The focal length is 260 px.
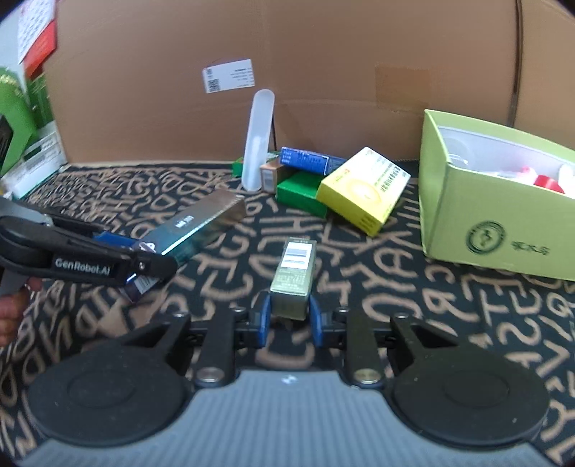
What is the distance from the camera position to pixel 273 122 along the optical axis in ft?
0.960

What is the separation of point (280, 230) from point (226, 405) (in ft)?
0.673

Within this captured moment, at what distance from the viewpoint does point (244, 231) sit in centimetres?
25.0

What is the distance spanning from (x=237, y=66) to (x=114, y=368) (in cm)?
30.5

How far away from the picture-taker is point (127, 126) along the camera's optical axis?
1.146 ft

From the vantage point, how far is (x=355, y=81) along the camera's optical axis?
237 millimetres

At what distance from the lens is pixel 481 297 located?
16.5cm

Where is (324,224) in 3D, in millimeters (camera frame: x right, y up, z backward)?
(37, 9, -250)

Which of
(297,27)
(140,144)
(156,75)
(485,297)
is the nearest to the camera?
(485,297)

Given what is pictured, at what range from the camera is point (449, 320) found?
15.6 centimetres

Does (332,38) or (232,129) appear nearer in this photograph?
(332,38)

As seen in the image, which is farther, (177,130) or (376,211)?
(177,130)

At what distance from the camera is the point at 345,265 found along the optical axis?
0.686 ft

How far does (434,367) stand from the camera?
0.053 meters

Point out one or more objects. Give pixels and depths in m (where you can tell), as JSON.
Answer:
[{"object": "green box", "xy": [298, 194], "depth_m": 0.259}, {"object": "yellow box", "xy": [363, 189]}, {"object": "open light-green carton", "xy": [482, 216]}, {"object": "blue box", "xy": [306, 160], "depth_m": 0.259}, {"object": "large cardboard wall", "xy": [288, 54], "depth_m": 0.233}, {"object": "small brown box", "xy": [270, 176], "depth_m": 0.278}]

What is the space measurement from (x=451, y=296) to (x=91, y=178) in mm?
597

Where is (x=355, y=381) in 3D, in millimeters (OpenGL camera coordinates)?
(17, -35, -55)

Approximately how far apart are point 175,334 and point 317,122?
26.9 centimetres
